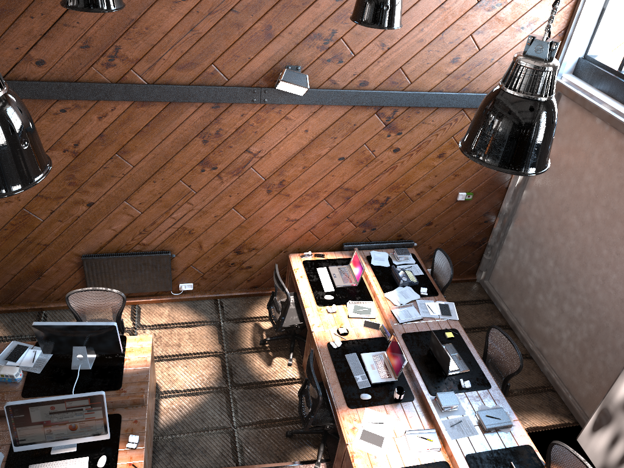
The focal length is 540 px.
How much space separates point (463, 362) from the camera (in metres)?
5.68

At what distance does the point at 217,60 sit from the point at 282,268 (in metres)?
2.88

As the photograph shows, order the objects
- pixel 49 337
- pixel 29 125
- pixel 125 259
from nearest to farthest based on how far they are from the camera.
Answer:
pixel 29 125 < pixel 49 337 < pixel 125 259

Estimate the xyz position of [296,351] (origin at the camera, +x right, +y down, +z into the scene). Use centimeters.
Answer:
(-19, 143, 657)

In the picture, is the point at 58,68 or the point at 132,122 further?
the point at 132,122

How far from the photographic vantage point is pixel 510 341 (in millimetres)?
5589

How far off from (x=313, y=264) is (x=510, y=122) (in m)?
4.52

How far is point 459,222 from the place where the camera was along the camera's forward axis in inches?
291

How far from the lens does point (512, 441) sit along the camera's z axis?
4.99 metres

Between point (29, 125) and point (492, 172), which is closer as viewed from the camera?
point (29, 125)

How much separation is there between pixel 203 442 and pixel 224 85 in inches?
143

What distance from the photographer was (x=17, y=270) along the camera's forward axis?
6.30m

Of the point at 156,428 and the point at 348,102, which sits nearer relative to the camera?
the point at 156,428

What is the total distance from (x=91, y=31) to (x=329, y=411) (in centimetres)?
426

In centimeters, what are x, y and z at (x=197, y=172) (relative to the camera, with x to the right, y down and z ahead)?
(-128, -69, 606)

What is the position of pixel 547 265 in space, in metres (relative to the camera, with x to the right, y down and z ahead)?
(2.90, 0.39, 6.66)

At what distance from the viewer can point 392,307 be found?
20.7 ft

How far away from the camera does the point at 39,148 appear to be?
6.95 ft

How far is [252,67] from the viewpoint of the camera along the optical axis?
5.51 metres

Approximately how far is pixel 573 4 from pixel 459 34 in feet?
4.35

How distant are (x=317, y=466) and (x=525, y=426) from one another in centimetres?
245

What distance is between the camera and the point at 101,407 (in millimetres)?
4302

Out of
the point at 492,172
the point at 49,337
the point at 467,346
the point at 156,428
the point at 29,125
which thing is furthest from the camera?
the point at 492,172
